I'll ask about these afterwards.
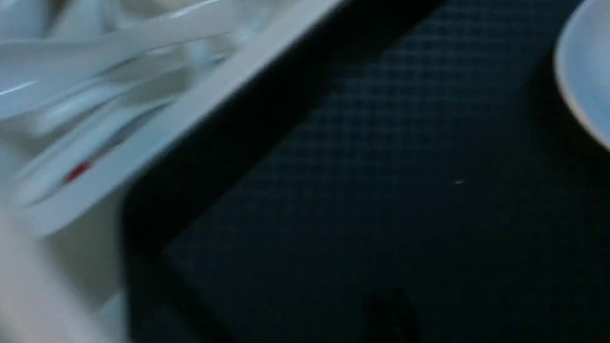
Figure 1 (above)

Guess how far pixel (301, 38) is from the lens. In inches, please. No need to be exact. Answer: 11 inches
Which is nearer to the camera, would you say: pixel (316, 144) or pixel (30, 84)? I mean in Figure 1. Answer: pixel (30, 84)
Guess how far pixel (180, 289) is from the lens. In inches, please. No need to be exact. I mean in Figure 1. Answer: 13 inches
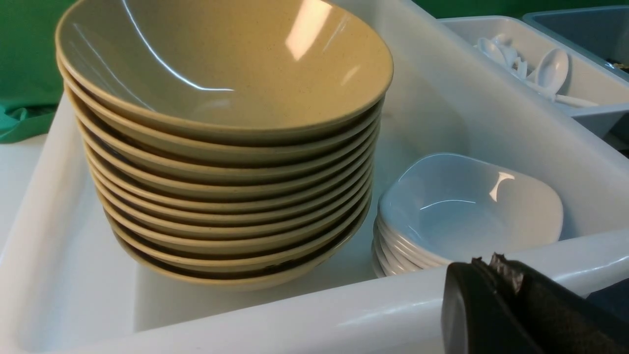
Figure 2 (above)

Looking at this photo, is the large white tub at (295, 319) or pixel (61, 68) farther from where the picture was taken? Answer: pixel (61, 68)
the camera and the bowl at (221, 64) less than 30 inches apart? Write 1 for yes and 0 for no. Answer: 1
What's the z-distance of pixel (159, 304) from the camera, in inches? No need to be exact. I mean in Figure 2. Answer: 14 inches
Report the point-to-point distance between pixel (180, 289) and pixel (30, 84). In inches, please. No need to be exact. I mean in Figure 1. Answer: 5 inches
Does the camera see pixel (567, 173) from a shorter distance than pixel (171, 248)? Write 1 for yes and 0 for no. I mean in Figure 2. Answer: 0
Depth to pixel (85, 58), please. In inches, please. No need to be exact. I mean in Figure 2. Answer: 11 inches
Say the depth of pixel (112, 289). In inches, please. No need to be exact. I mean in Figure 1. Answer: 13 inches
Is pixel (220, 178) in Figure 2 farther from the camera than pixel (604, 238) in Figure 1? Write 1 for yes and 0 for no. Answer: 0
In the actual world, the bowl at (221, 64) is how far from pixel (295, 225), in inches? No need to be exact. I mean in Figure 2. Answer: 7 inches
